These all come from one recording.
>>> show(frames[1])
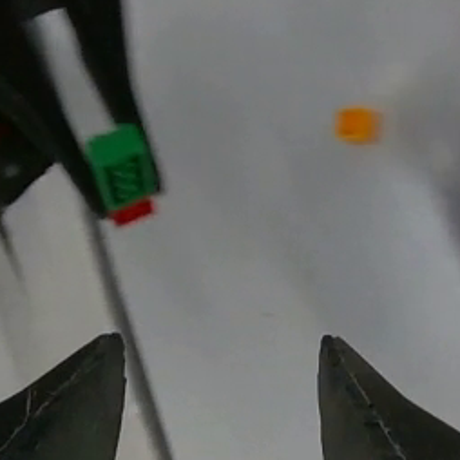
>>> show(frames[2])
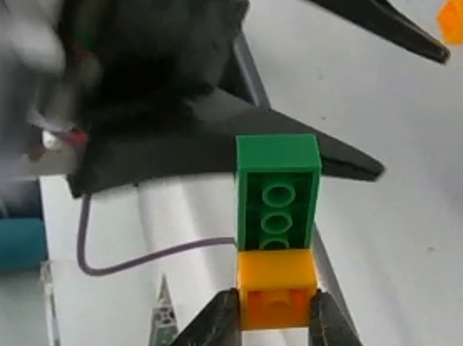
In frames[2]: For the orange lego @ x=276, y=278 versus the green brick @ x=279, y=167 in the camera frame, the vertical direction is down.
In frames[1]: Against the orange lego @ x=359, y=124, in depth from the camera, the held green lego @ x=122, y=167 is closer.
